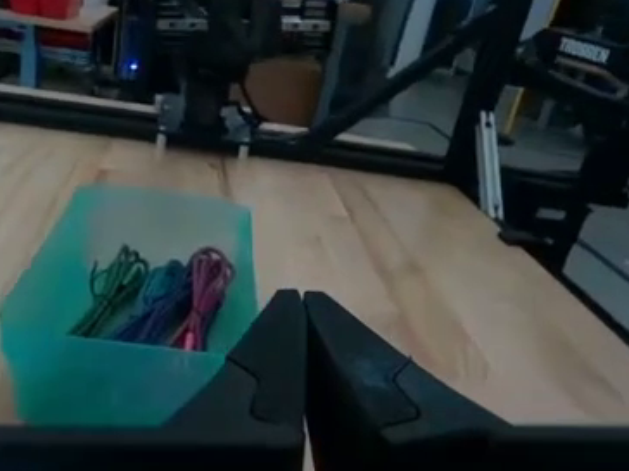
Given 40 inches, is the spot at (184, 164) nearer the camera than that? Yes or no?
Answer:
Yes
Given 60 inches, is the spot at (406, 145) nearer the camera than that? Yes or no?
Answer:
Yes
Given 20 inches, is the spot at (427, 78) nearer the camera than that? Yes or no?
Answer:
No
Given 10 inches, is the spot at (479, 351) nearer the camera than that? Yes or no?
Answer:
No
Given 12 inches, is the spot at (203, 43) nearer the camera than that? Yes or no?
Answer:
No
